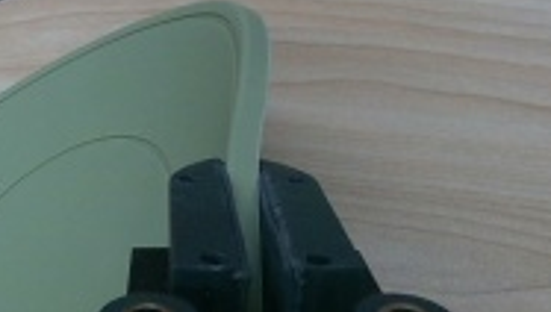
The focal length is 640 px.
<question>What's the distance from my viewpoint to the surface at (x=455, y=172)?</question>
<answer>Around 188 millimeters.</answer>
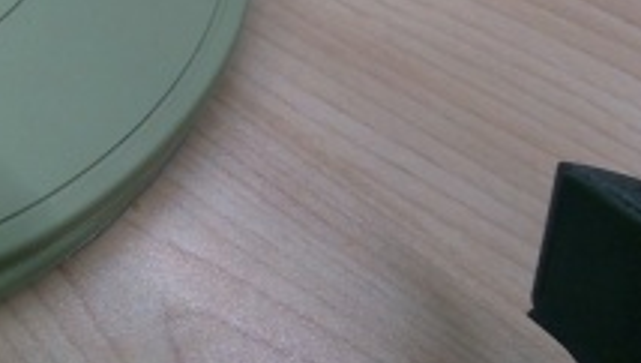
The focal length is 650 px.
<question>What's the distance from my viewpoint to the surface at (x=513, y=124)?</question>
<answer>Around 144 millimeters.</answer>
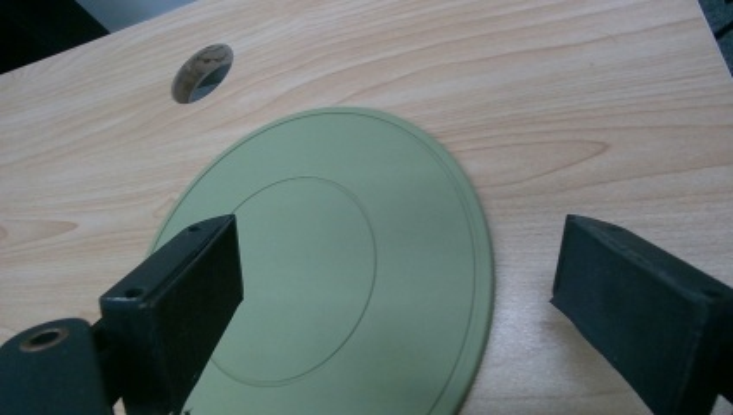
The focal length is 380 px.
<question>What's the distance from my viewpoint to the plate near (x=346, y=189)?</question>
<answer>Around 155 millimeters.</answer>
